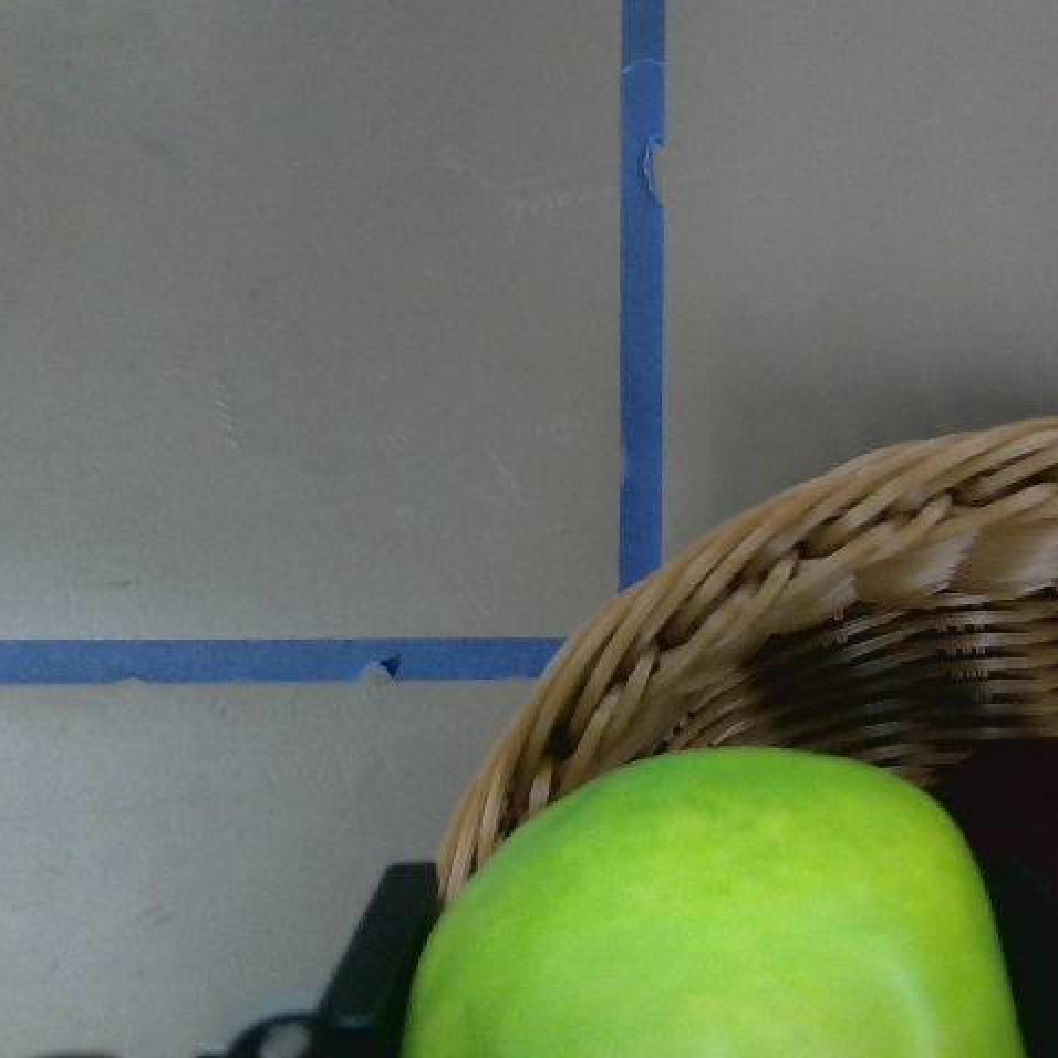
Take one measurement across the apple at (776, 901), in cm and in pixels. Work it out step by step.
Physical size ~ 7.1 cm
Endpoints: (452, 901), (988, 901)
Size in pixels = 988 - 452 = 536 px
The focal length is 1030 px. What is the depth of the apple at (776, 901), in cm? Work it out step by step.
Distance from the camera = focal length * physical size / size in pixels = 1030 * 7.1 / 536 = 13.6 cm
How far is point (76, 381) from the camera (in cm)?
22.6
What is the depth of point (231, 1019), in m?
0.240
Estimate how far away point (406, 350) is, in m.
0.231
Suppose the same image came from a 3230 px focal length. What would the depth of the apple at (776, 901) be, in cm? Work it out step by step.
Distance from the camera = focal length * physical size / size in pixels = 3230 * 7.1 / 536 = 42.8 cm
